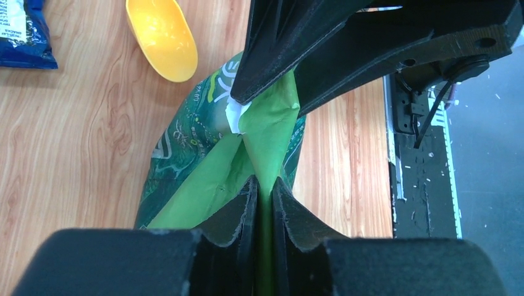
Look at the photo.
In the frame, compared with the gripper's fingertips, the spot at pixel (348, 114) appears higher.
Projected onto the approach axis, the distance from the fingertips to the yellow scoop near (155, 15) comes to 0.24 m.
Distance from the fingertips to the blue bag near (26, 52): 0.25 m.
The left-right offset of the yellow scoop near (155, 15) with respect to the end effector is 0.13 m to the left.
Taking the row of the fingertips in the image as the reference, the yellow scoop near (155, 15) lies above it.
